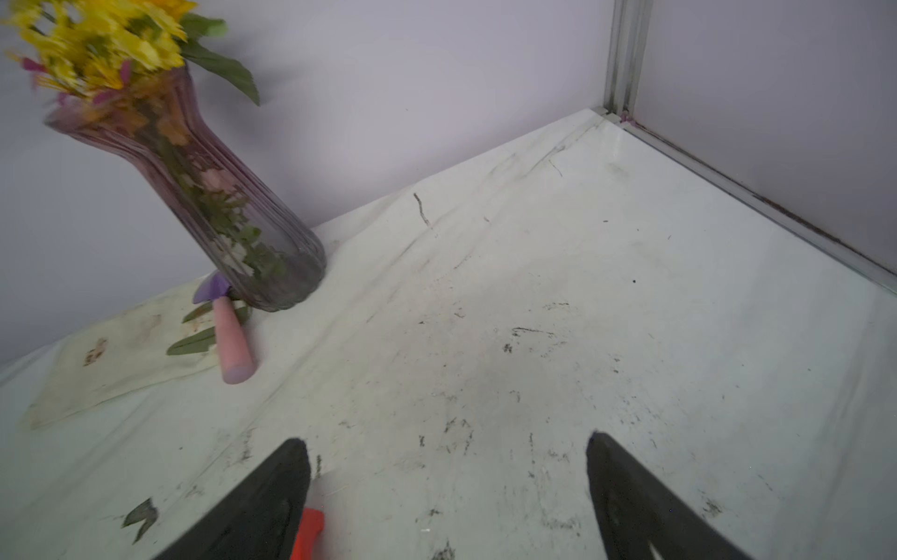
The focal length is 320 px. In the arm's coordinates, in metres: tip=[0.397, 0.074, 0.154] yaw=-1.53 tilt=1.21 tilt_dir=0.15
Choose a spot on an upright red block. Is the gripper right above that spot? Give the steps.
Upright red block: pixel (309, 533)
Going straight down, the gripper lands at: (504, 512)
Offset right in the picture ≈ -0.126 m
Offset up in the picture ≈ -0.008 m
Picture right, in the arm's axes = (cos(yaw), sin(yaw)) = (cos(-1.53), sin(-1.53)) = (0.041, -0.999)
Picture up, in the arm's axes = (-sin(yaw), cos(yaw)) = (0.999, 0.041)
Move = offset right × picture right + offset up × picture up = -0.126 × (0.041, -0.999) + (-0.008) × (0.999, 0.041) = (-0.013, 0.126) m
Target = tip + move = (0.397, 0.074) + (-0.013, 0.126) = (0.384, 0.200) m
Length of the move = √((-0.013)² + 0.126²) = 0.127 m
Lined up (within 0.02 m)? 0.127 ≥ 0.02, so no
